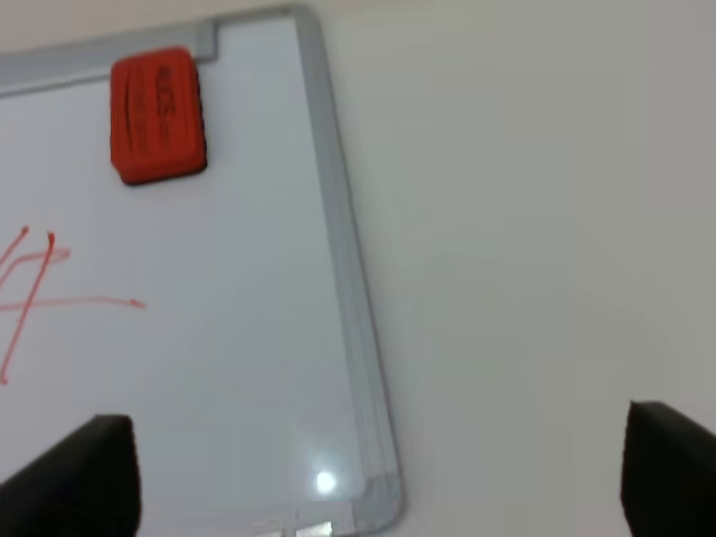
A grasp on the eraser at x=158, y=112 requires a jaw opening of about 59 mm.
